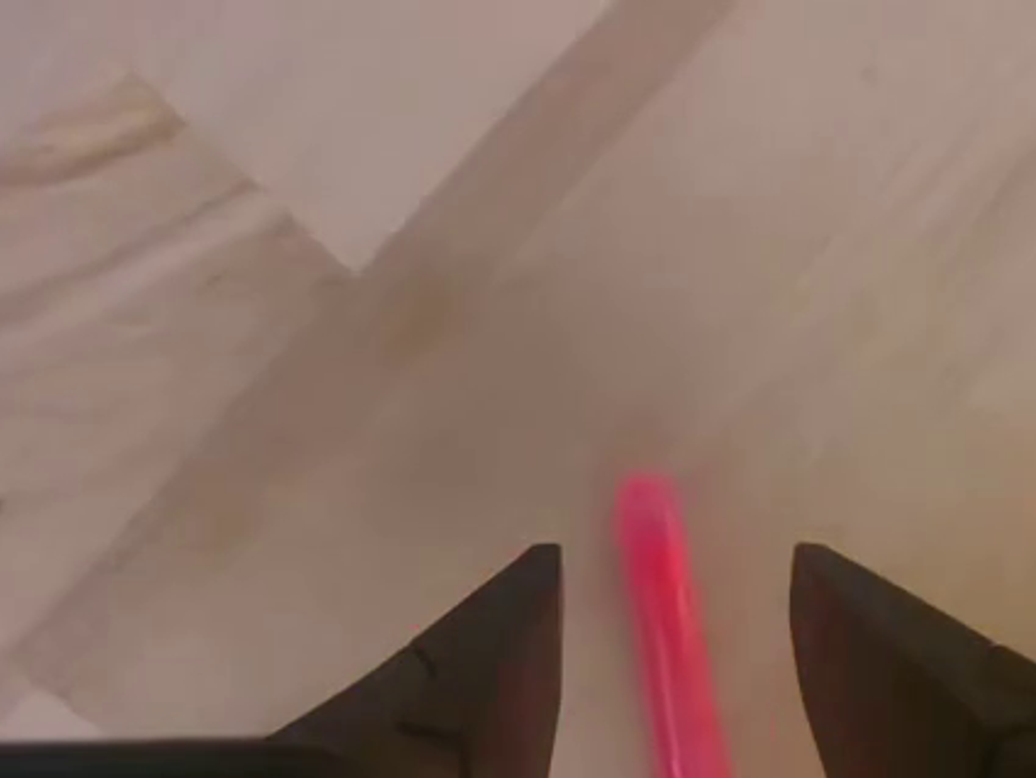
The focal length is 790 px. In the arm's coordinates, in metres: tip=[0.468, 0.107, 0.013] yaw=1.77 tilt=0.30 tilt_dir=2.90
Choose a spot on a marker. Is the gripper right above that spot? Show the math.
Marker: at (664, 640)
Where the gripper would land: (661, 551)
Error right in the picture ≈ 0.000 m
Error up in the picture ≈ -0.014 m
Picture right, in the arm's axes = (cos(yaw), sin(yaw)) = (cos(1.77), sin(1.77)) = (-0.198, 0.980)
Picture up, in the arm's axes = (-sin(yaw), cos(yaw)) = (-0.980, -0.198)
Move = error right · picture right + error up · picture up = 0.000 · (-0.198, 0.980) + (-0.014) · (-0.980, -0.198) = (0.014, 0.003) m
Goal = tip + move = (0.468, 0.107) + (0.014, 0.003) = (0.482, 0.110) m
Length of the move = √(0.014² + 0.003²) = 0.014 m
Lined up (within 0.02 m)? 0.014 < 0.02, so yes
